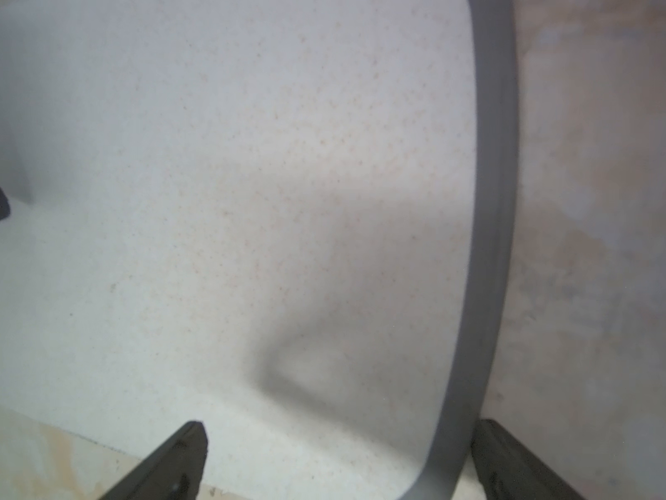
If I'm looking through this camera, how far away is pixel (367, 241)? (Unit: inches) Approximately 3.8 inches
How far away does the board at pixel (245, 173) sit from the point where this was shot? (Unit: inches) Approximately 4.2 inches
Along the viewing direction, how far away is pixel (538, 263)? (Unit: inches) Approximately 3.3 inches
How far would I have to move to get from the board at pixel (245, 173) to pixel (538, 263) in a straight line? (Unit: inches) Approximately 4.0 inches
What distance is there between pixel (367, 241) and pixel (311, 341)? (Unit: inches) Approximately 1.6 inches
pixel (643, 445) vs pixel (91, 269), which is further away Pixel (91, 269)
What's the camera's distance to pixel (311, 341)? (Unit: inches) Approximately 4.2 inches
